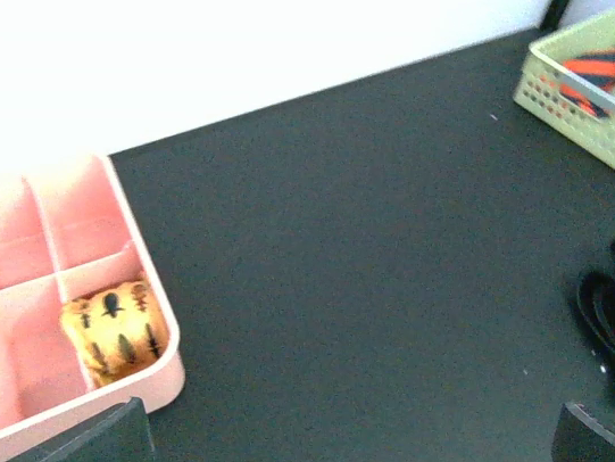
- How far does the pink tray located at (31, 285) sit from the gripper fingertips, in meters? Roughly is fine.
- 0.34 m
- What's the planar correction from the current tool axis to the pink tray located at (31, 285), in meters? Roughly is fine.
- left: 0.25 m, down: 0.08 m
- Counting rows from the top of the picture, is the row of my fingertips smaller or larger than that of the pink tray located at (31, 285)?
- larger
